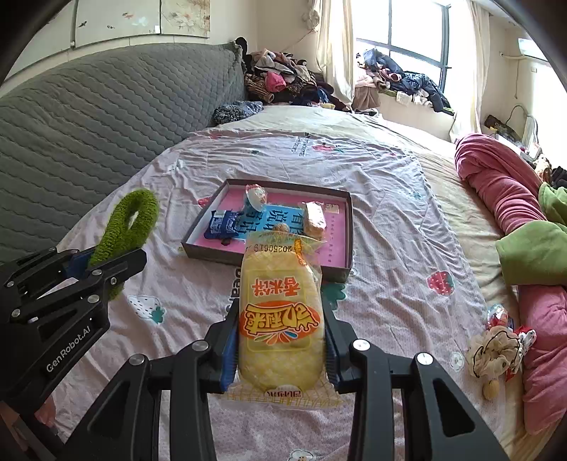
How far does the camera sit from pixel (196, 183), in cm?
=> 56.5 centimeters
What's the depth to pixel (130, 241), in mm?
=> 133 millimeters
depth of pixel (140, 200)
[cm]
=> 14.7 centimeters
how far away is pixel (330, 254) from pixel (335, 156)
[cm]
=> 44.3 centimeters
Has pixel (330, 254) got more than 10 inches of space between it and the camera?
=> Yes
